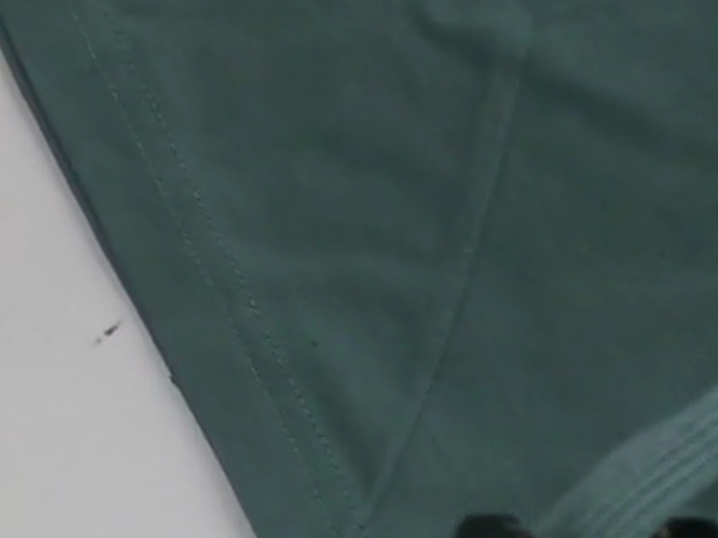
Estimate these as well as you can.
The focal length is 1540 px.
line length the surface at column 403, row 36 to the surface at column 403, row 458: 8.9 cm
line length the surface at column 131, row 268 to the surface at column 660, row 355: 11.4 cm
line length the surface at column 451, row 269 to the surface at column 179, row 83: 7.1 cm
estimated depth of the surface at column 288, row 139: 33.1 cm
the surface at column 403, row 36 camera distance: 32.7 cm
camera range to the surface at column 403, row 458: 32.5 cm
